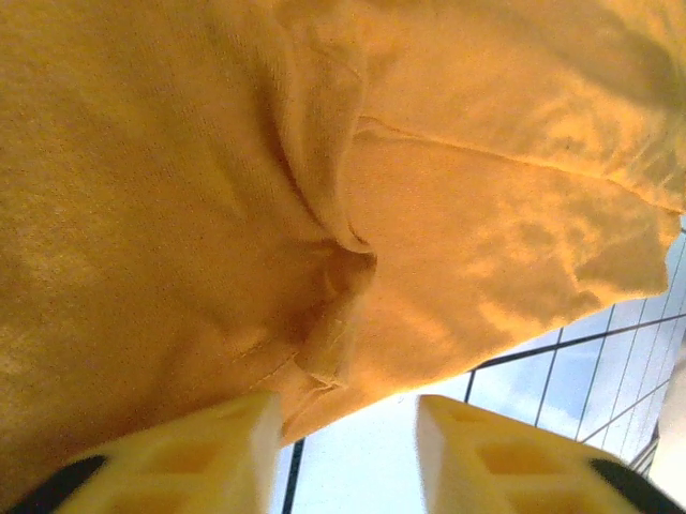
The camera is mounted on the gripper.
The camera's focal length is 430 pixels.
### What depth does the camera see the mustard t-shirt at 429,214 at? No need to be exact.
0.14 m

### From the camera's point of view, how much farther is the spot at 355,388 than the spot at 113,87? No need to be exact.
0.06 m

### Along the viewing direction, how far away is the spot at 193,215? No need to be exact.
0.09 m

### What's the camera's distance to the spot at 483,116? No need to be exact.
0.15 m

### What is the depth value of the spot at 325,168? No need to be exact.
0.11 m

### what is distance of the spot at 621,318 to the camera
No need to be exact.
0.35 m

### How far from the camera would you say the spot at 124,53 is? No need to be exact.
0.08 m

